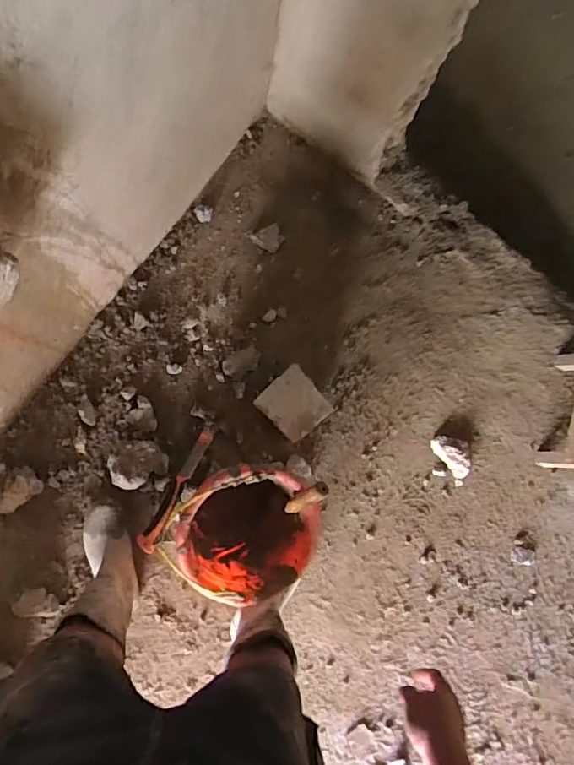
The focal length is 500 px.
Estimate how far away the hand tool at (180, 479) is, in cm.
114.5
